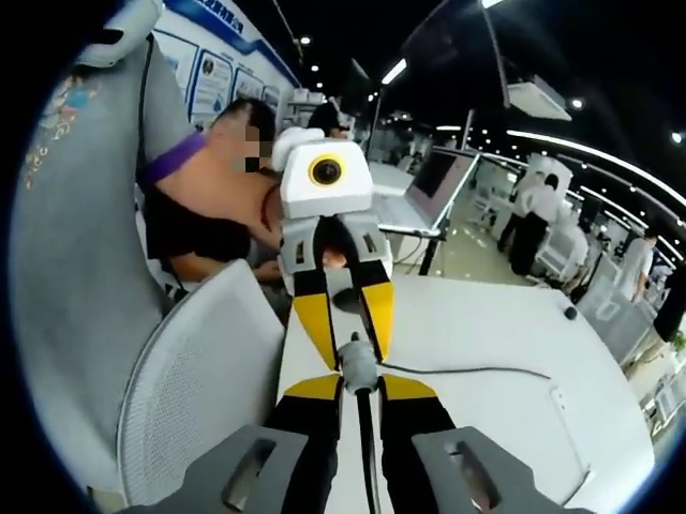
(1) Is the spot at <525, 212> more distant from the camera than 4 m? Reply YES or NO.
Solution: NO
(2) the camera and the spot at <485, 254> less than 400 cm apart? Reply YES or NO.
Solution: YES
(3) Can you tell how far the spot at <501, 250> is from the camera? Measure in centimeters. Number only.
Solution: 305.4
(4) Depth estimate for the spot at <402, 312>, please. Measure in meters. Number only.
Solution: 0.508
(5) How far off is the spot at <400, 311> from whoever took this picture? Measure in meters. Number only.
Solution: 0.510
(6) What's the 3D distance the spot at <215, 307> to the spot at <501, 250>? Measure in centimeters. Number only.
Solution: 378.5
